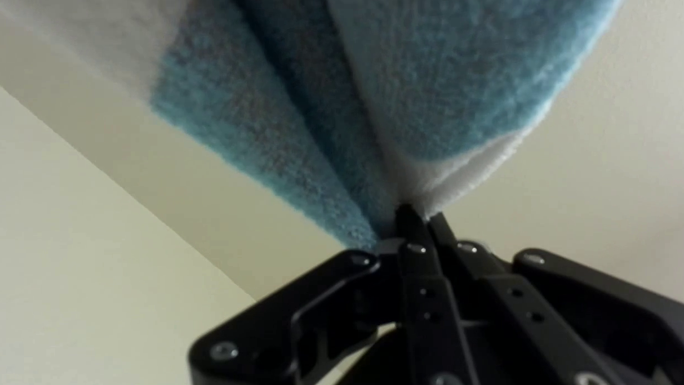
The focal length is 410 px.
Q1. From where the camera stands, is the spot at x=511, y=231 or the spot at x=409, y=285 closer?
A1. The spot at x=409, y=285

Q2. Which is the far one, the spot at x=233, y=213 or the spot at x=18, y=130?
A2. The spot at x=233, y=213

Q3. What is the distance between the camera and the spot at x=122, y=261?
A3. Approx. 679 millimetres

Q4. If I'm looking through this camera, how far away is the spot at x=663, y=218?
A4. Approx. 851 millimetres

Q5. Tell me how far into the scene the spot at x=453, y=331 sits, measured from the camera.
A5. Approx. 84 millimetres

